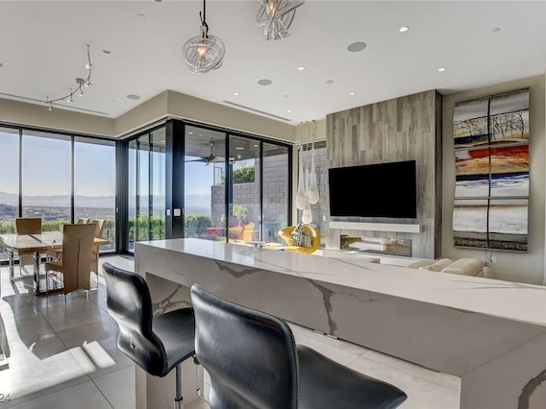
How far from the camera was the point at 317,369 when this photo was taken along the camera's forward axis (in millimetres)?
1112

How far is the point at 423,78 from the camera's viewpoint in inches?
198

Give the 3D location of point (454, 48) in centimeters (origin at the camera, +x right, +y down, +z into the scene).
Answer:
(234, -202, 409)

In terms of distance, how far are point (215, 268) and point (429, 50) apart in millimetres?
4304

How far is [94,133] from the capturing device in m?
6.99

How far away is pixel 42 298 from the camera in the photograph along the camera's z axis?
4.12m

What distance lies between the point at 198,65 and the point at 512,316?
2.50 m

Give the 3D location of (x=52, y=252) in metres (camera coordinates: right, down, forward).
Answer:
(-3.31, 0.71, 4.52)

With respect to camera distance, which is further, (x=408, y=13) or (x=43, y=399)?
(x=408, y=13)

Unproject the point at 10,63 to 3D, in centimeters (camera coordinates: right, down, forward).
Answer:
(-376, -201, 430)

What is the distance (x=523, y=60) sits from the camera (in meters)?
4.46

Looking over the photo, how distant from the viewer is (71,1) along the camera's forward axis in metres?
3.01

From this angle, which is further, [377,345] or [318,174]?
[318,174]

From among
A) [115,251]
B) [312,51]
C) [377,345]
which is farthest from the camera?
[115,251]

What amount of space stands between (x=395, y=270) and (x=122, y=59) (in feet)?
15.0

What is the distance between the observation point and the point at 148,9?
315cm

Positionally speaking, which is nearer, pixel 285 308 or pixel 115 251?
pixel 285 308

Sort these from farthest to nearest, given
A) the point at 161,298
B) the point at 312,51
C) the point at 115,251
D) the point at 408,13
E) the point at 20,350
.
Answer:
the point at 115,251
the point at 312,51
the point at 408,13
the point at 20,350
the point at 161,298

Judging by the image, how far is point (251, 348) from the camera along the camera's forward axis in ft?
2.36

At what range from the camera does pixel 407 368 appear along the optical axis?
2601 millimetres

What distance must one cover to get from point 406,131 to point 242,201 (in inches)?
146

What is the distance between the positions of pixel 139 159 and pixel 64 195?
1813 millimetres

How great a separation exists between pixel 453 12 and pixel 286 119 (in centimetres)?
442
